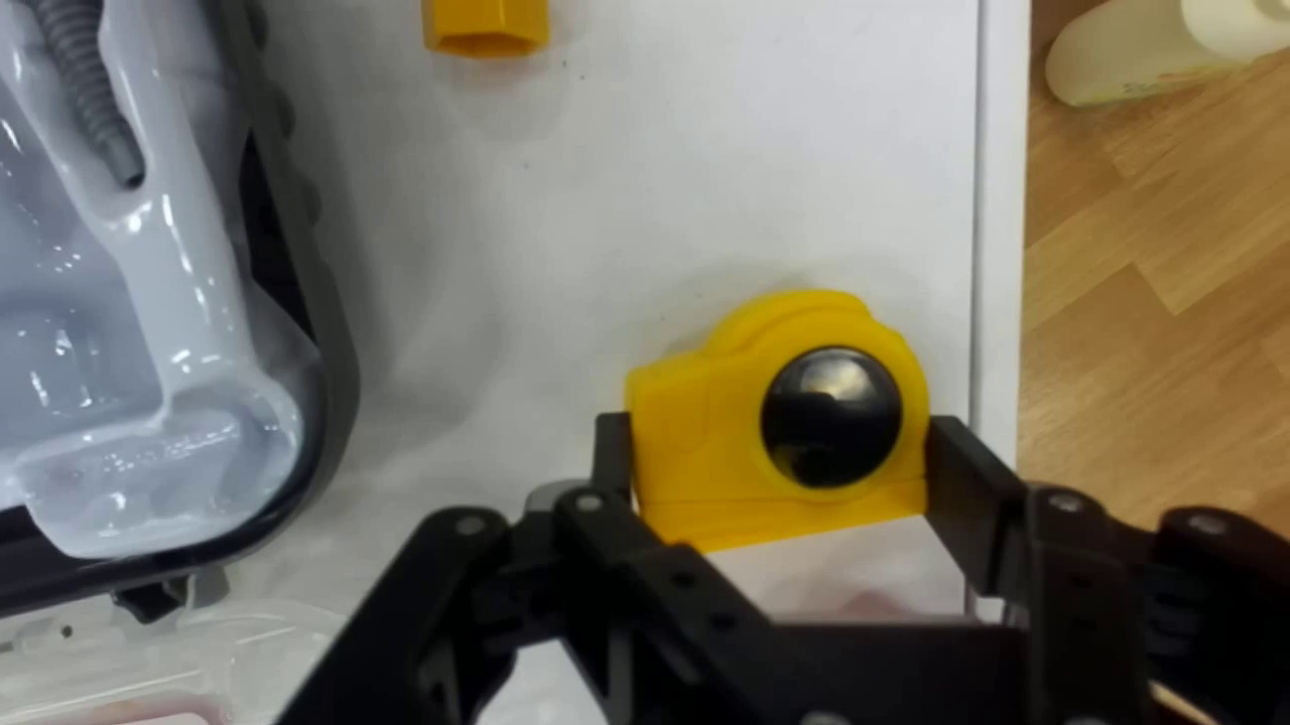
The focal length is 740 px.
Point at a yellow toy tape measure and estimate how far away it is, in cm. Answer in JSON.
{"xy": [781, 414], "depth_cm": 15.1}
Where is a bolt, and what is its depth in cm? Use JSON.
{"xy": [468, 525], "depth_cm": 11.2}
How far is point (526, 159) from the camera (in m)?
0.18
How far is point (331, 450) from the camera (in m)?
0.15
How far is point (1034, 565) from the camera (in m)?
0.10
